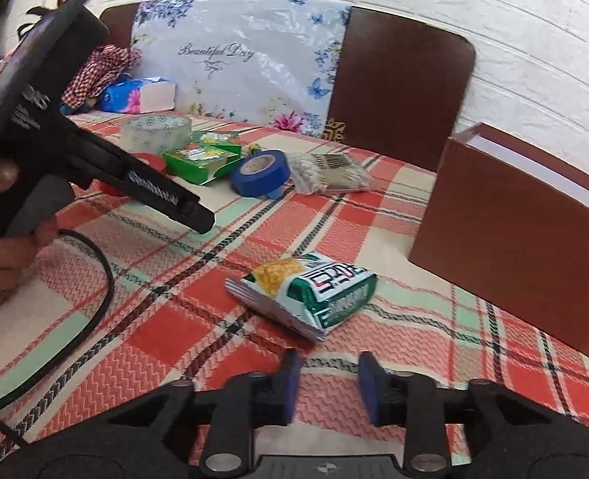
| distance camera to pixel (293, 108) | 57.4 centimeters |
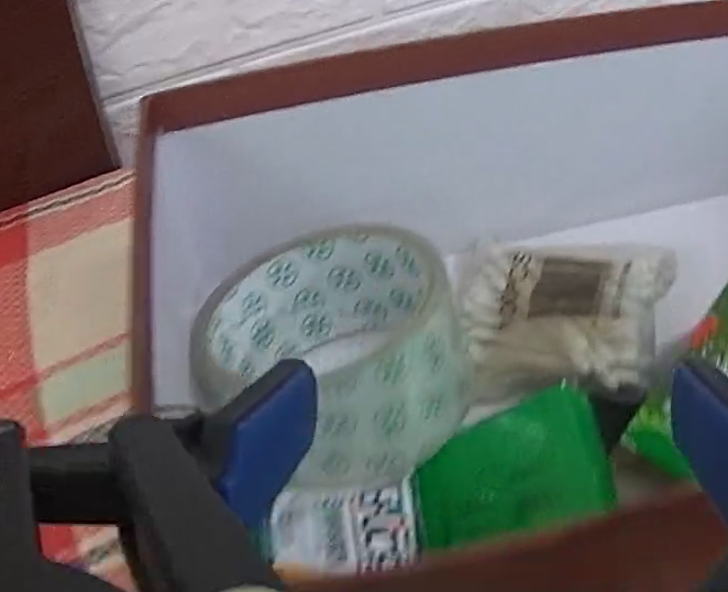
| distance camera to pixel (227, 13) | 44.7 centimeters |
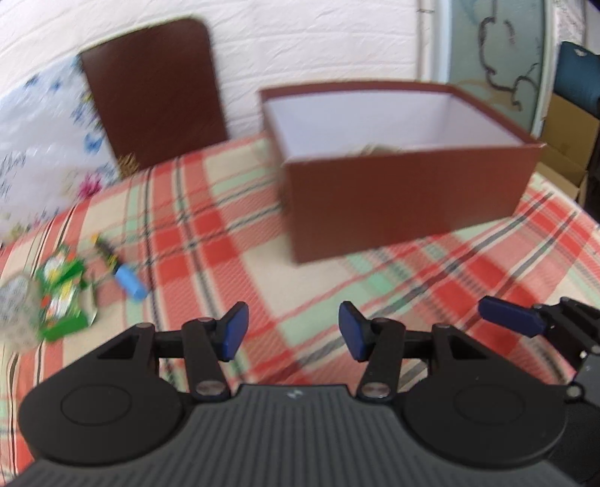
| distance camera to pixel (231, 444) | 4.3 centimeters |
